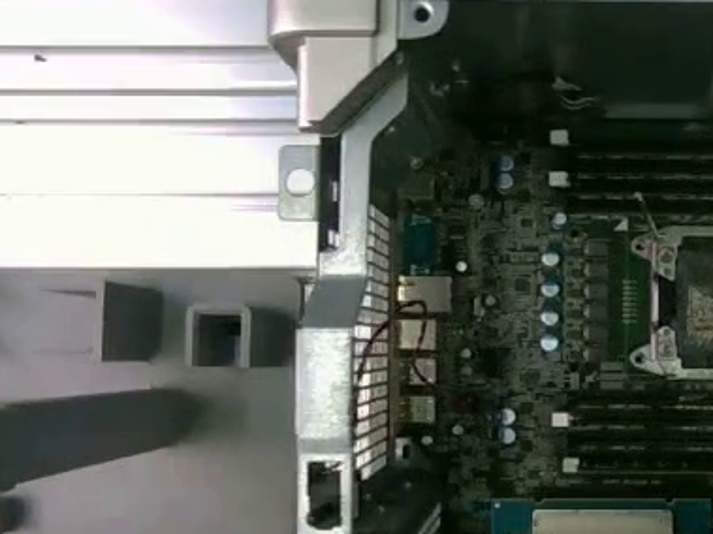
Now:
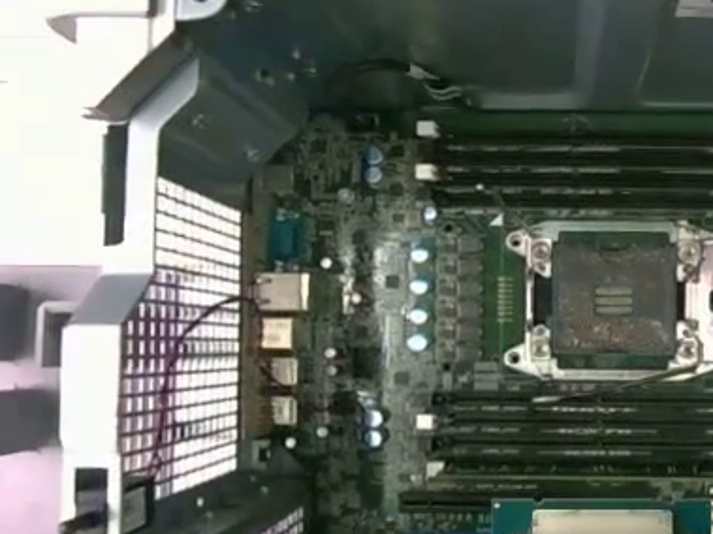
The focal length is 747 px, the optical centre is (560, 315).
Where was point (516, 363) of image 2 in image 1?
[641, 363]
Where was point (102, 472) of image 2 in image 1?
[333, 466]
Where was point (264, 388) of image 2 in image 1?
[402, 387]
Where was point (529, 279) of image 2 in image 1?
[654, 282]
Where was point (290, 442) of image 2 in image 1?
[427, 440]
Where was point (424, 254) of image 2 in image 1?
[554, 258]
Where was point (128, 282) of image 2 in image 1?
[347, 288]
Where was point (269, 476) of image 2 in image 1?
[413, 472]
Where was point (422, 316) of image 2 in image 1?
[553, 318]
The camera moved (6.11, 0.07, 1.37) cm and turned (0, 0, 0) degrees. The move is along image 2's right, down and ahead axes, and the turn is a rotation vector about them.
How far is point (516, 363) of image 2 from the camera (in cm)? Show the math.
In image 1: (641, 363)
Lens distortion: small
Without the rotation = (641, 363) rotated by (0, 0, 0) degrees = (641, 363)
Disparity in x = 641 - 516 = 125 px
Pixels from centre = 641 - 560 = 81 px
Depth = (focal length * move right - pixels from centre * move ahead) / disparity = (747 * 6.11 - 81 * 1.37) / 125 = (4564.17 - 110.97) / 125 = 4453.2 / 125 = 35.6 cm
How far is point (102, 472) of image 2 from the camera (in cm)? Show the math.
In image 1: (333, 466)
Lens distortion: small
Without the rotation = (333, 466) rotated by (0, 0, 0) degrees = (333, 466)
Disparity in x = 333 - 102 = 231 px
Pixels from centre = 333 - 560 = -227 px
Depth = (focal length * move right - pixels from centre * move ahead) / disparity = (747 * 6.11 - (-227) * 1.37) / 231 = (4564.17 - (-310.99)) / 231 = 4875.16 / 231 = 21.1 cm
